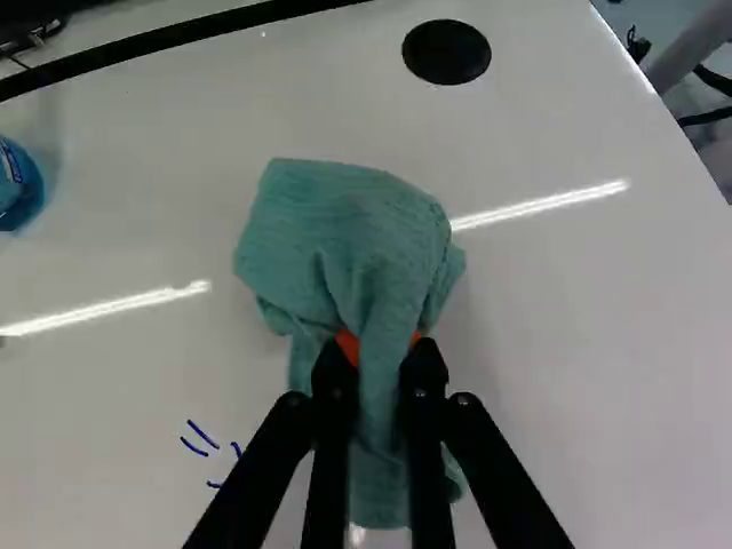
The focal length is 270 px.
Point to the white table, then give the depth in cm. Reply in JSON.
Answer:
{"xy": [572, 343], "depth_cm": 20.7}

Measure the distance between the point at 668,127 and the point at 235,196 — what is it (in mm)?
415

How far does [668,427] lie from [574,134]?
0.254 m

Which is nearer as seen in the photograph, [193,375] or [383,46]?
[193,375]

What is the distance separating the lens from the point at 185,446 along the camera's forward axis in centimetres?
19.0

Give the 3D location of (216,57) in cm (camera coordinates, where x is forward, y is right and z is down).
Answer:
(28.0, -16.6, -23.7)

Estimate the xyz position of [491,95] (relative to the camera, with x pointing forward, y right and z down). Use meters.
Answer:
(0.264, 0.112, -0.185)

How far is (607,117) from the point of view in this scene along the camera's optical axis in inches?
10.11

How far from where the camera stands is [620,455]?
0.188 m

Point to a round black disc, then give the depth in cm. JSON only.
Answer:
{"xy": [448, 52], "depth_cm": 27.6}

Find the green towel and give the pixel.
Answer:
[349,235]

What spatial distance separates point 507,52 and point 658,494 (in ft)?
1.326

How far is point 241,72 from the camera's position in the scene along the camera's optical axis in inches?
10.81

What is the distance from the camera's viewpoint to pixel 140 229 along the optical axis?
0.232 meters

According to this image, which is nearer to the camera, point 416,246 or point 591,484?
point 416,246

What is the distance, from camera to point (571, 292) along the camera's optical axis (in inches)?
8.54

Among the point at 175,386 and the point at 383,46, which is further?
the point at 383,46

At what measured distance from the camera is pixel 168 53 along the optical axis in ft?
0.927

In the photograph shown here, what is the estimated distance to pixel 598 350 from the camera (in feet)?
0.676

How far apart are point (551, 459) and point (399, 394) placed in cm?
14.8
